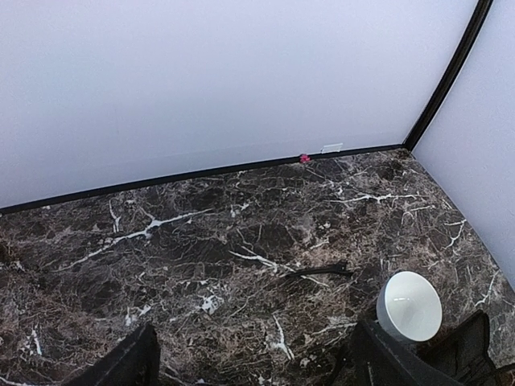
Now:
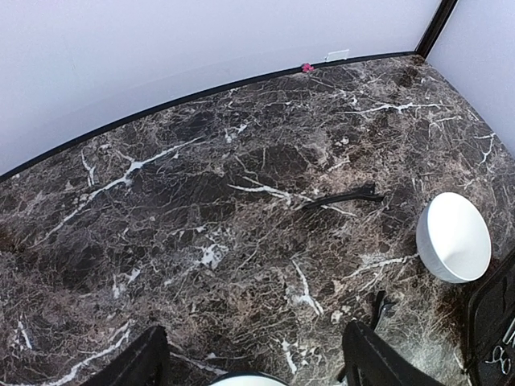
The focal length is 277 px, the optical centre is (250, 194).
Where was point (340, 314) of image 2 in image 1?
[308, 360]
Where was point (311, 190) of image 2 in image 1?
[294, 263]
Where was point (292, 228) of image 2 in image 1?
[276, 291]
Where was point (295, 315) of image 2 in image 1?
[271, 357]
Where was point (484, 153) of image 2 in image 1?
[452, 238]
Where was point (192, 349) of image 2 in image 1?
[186, 374]
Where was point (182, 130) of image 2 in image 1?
[196, 201]
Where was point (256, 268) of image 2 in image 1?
[244, 317]
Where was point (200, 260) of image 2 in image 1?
[201, 306]
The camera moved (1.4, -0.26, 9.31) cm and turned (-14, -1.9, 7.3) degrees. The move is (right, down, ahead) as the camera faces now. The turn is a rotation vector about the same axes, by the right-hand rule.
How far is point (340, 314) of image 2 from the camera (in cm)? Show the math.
Match in image 1: (308, 360)
Lens distortion: too large to triangulate
Depth ≈ 28.4 cm
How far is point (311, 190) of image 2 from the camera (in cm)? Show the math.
Match in image 1: (294, 263)
Lens distortion: small
Corrected for the turn = (294, 263) rotated by (14, 1.9, -7.3) degrees = (306, 188)
Disparity in x = 306 - 311 = -5 px, too small to triangulate
Depth ≈ 35.8 cm
